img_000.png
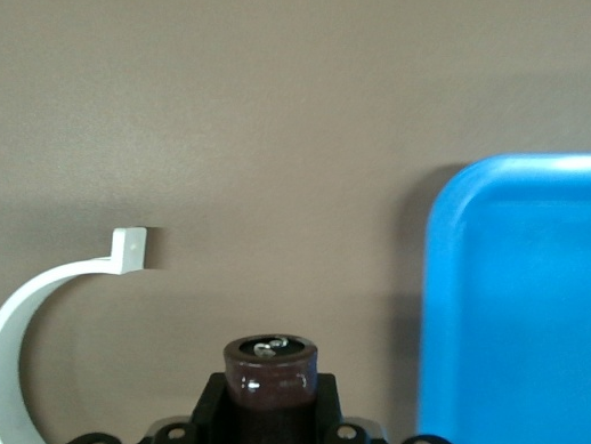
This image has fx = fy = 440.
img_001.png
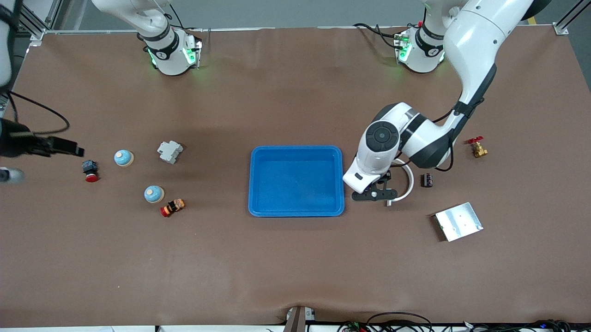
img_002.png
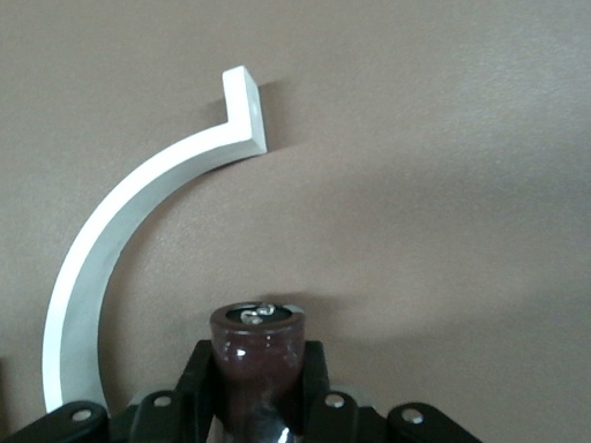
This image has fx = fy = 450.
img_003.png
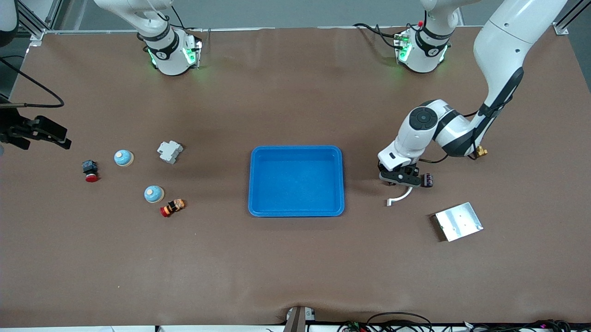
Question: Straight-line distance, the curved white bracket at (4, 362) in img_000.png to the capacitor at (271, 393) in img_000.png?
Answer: ~21.9 centimetres

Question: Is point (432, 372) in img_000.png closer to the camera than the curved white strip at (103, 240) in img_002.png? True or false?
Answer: false

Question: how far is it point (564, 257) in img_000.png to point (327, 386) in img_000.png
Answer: ~16.3 centimetres

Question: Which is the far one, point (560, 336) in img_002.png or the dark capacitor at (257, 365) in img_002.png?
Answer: point (560, 336) in img_002.png

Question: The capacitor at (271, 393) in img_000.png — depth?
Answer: ~13.0 centimetres

